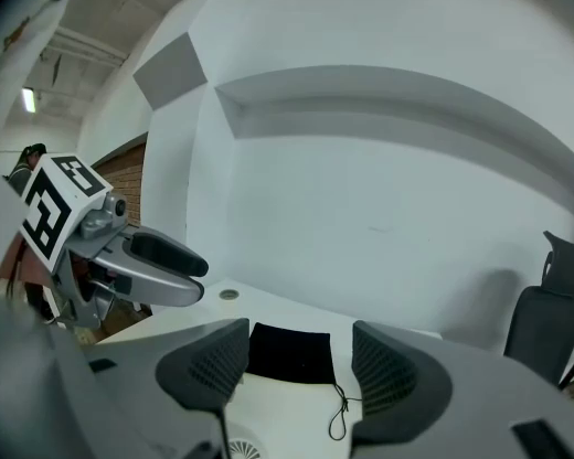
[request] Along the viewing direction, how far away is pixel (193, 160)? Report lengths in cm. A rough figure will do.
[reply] ~52 cm
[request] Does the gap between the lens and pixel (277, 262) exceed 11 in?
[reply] yes
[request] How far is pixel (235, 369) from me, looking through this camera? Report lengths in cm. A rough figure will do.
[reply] ~7 cm
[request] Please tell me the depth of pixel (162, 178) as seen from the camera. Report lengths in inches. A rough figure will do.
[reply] ~18 in
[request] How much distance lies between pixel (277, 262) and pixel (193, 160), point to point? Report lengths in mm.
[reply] ~477 mm
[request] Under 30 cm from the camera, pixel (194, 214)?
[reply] no
